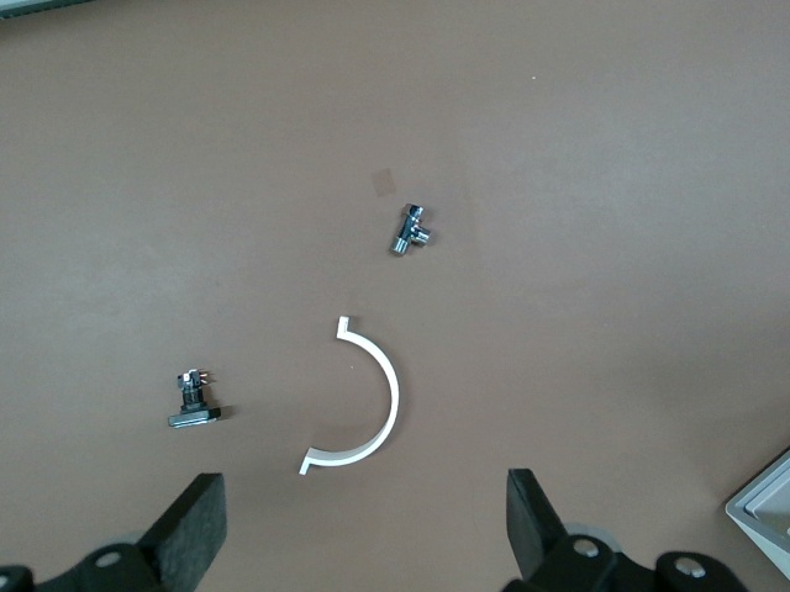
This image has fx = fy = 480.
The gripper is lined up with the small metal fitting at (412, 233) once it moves 2.6 cm to the right and 10.5 cm up.
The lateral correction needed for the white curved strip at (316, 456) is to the left.
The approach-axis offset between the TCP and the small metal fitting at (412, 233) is 39.2 cm.
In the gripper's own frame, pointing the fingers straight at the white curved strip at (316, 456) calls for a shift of 8.7 cm to the left and 15.5 cm down.
